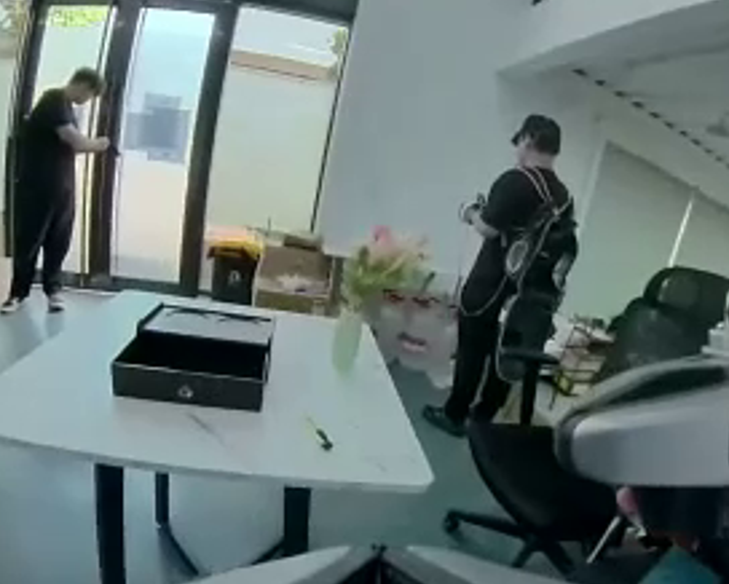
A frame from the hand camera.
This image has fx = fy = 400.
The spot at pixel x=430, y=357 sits 296.9cm from the camera.
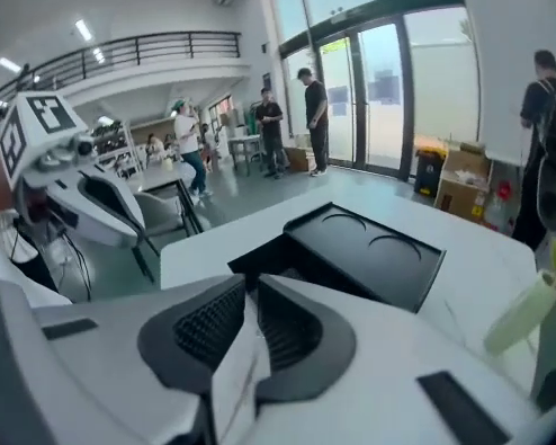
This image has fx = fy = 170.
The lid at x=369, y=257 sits 24.9cm from the camera.
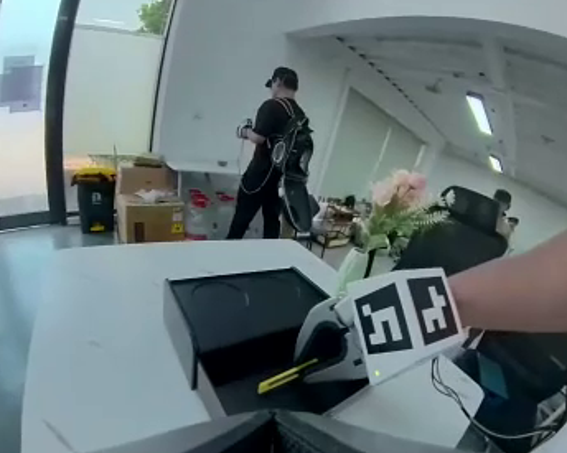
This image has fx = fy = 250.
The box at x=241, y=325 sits 30.1cm from the camera.
